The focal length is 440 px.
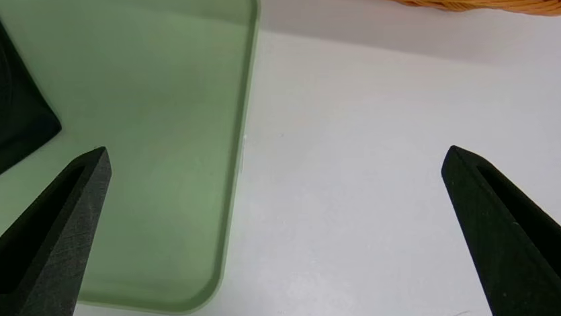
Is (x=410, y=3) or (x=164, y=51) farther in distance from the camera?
(x=410, y=3)

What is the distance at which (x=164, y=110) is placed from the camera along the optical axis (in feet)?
1.103

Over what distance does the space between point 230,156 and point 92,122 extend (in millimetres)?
110

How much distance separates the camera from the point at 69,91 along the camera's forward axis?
324 millimetres

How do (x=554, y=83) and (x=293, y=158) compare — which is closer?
(x=293, y=158)

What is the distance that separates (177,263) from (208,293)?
0.033m

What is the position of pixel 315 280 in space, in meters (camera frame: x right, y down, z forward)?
(0.027, 0.097, 0.348)

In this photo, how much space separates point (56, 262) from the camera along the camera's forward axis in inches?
2.98

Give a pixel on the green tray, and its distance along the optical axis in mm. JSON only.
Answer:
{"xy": [140, 137], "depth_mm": 331}

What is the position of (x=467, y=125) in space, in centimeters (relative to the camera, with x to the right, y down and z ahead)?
(15.5, -2.7, 38.1)

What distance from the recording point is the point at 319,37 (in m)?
0.364

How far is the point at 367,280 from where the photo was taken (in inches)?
13.99

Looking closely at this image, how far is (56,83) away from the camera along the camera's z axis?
1.059ft

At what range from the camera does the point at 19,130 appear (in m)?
0.291

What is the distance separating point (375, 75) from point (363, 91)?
0.057ft

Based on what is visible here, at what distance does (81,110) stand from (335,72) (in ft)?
0.668

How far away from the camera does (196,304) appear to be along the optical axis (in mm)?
329
